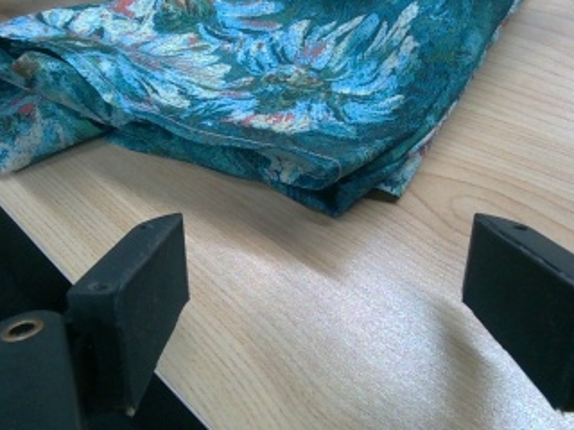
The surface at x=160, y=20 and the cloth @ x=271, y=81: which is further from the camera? surface at x=160, y=20
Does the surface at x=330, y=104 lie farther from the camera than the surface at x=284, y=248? yes
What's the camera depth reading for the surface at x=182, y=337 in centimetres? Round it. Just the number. 12
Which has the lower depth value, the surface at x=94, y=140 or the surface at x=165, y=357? surface at x=165, y=357
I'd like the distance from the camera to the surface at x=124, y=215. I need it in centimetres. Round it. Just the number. 15
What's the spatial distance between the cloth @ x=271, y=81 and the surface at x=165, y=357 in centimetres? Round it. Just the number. 12
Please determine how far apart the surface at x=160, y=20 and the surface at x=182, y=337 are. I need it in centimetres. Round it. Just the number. 16
